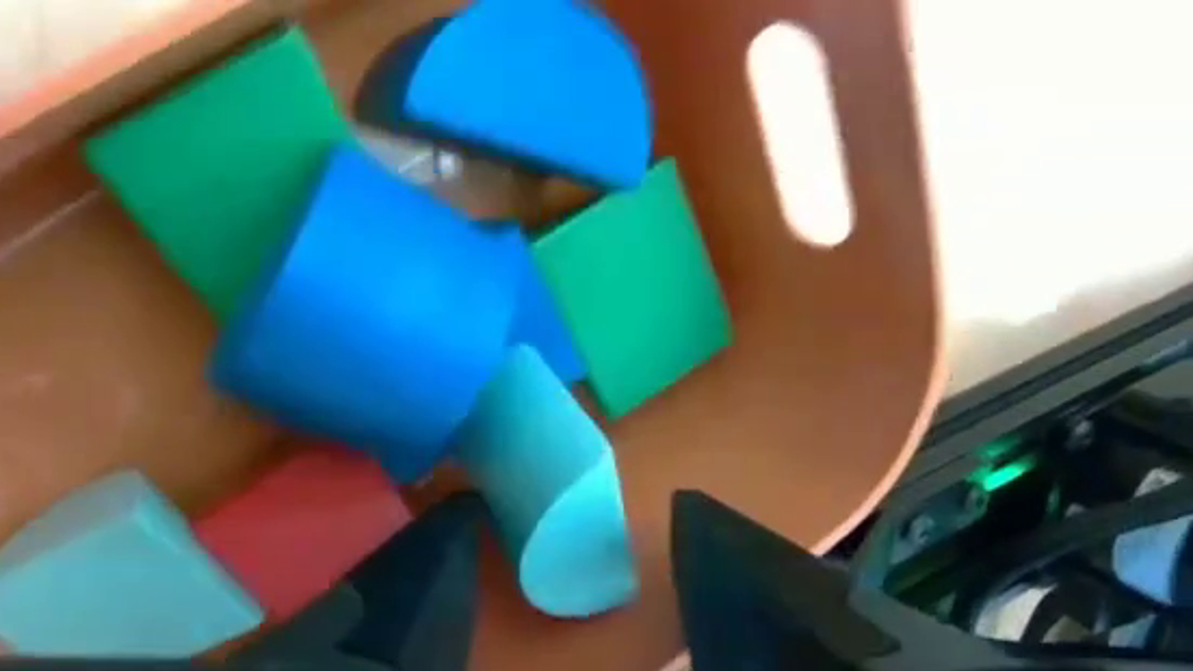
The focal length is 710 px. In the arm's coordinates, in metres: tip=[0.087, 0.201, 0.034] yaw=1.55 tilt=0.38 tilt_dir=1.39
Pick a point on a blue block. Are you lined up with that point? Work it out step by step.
Blue block: at (533, 451)
Going straight down, the gripper lands at: (573, 512)
Offset right in the image ≈ -0.009 m
Offset up in the image ≈ 0.015 m
Image right, in the arm's axes = (cos(yaw), sin(yaw)) = (cos(1.55), sin(1.55)) = (0.021, 1.000)
Image up, in the arm's axes = (-sin(yaw), cos(yaw)) = (-1.000, 0.021)
Move = offset right × image right + offset up × image up = -0.009 × (0.021, 1.000) + 0.015 × (-1.000, 0.021) = (-0.015, -0.009) m
New position = tip + move = (0.087, 0.201) + (-0.015, -0.009) = (0.072, 0.192) m
Distance to move = √((-0.015)² + (-0.009)²) = 0.017 m
Lined up (within 0.02 m)? 0.017 < 0.02, so yes
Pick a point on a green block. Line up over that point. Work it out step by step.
Green block: at (211, 161)
Going straight down, the gripper lands at: (573, 512)
Offset right in the image ≈ -0.045 m
Offset up in the image ≈ 0.052 m
Image right, in the arm's axes = (cos(yaw), sin(yaw)) = (cos(1.55), sin(1.55)) = (0.021, 1.000)
Image up, in the arm's axes = (-sin(yaw), cos(yaw)) = (-1.000, 0.021)
Move = offset right × image right + offset up × image up = -0.045 × (0.021, 1.000) + 0.052 × (-1.000, 0.021) = (-0.053, -0.044) m
New position = tip + move = (0.087, 0.201) + (-0.053, -0.044) = (0.034, 0.157) m
Distance to move = √((-0.053)² + (-0.044)²) = 0.069 m
Lined up already (within 0.02 m)? 0.069 ≥ 0.02, so no
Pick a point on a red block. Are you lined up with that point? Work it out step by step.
Red block: at (293, 531)
Going straight down, the gripper lands at: (573, 512)
Offset right in the image ≈ -0.041 m
Offset up in the image ≈ -0.004 m
Image right, in the arm's axes = (cos(yaw), sin(yaw)) = (cos(1.55), sin(1.55)) = (0.021, 1.000)
Image up, in the arm's axes = (-sin(yaw), cos(yaw)) = (-1.000, 0.021)
Move = offset right × image right + offset up × image up = -0.041 × (0.021, 1.000) + (-0.004) × (-1.000, 0.021) = (0.003, -0.041) m
New position = tip + move = (0.087, 0.201) + (0.003, -0.041) = (0.090, 0.160) m
Distance to move = √(0.003² + (-0.041)²) = 0.041 m
Lined up (within 0.02 m)? 0.041 ≥ 0.02, so no
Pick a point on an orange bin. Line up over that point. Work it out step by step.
Orange bin: at (14, 334)
Going straight down, the gripper lands at: (573, 512)
Offset right in the image ≈ -0.078 m
Offset up in the image ≈ 0.025 m
Image right, in the arm's axes = (cos(yaw), sin(yaw)) = (cos(1.55), sin(1.55)) = (0.021, 1.000)
Image up, in the arm's axes = (-sin(yaw), cos(yaw)) = (-1.000, 0.021)
Move = offset right × image right + offset up × image up = -0.078 × (0.021, 1.000) + 0.025 × (-1.000, 0.021) = (-0.027, -0.077) m
New position = tip + move = (0.087, 0.201) + (-0.027, -0.077) = (0.060, 0.124) m
Distance to move = √((-0.027)² + (-0.077)²) = 0.082 m
Lined up already (within 0.02 m)? 0.082 ≥ 0.02, so no
